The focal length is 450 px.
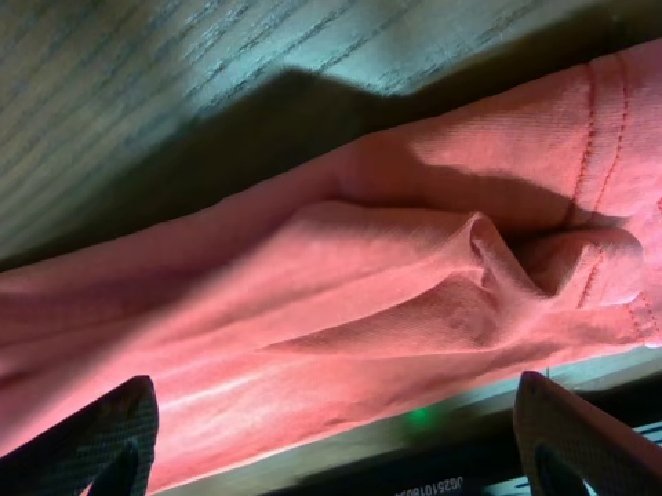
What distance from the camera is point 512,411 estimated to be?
24.8 centimetres

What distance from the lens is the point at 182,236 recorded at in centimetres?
13.0

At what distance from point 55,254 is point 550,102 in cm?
15.2

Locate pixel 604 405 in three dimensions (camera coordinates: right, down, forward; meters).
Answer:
(0.150, 0.086, 0.242)

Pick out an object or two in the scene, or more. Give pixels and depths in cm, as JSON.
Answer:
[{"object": "shirt", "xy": [475, 261], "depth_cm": 12.2}]

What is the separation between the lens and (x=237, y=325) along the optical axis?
0.454ft

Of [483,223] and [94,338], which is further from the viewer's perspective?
[94,338]

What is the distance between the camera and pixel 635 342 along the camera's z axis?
0.172 metres

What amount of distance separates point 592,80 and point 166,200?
11.5 cm

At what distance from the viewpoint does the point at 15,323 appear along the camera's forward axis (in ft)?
0.481

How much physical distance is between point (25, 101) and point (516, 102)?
0.388 ft

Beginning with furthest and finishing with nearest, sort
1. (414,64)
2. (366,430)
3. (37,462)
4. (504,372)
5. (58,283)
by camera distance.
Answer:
1. (366,430)
2. (504,372)
3. (58,283)
4. (414,64)
5. (37,462)

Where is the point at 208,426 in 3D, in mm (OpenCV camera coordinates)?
(-64, 94, 235)

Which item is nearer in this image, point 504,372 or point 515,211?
point 515,211

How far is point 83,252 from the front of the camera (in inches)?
5.44

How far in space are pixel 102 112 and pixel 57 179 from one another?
2.8cm

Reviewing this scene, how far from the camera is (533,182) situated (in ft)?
0.378

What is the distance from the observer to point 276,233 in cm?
11.6
